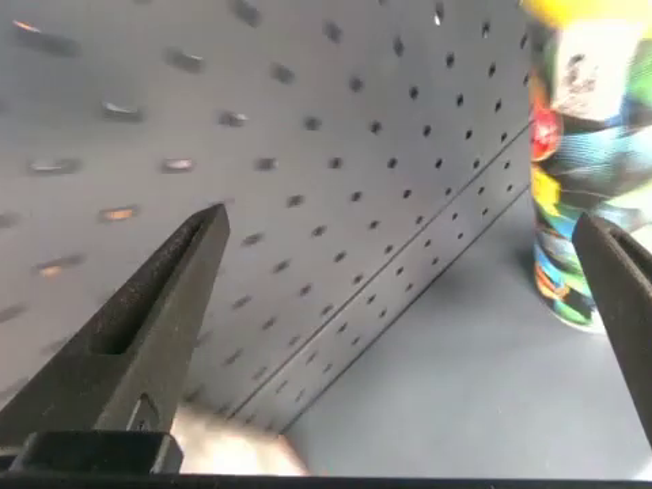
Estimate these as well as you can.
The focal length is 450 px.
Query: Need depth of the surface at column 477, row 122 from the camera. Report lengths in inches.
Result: Approximately 9.6 inches.
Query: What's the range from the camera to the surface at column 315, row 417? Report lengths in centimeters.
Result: It's roughly 29.4 centimeters from the lens.
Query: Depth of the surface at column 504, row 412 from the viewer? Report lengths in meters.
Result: Roughly 0.248 meters.
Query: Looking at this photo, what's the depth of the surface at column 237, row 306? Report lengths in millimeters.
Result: The depth is 220 millimeters.
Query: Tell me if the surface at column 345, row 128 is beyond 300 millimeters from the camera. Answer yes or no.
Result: no
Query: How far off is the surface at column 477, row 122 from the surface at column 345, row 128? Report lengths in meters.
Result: Around 0.089 meters, point to point.
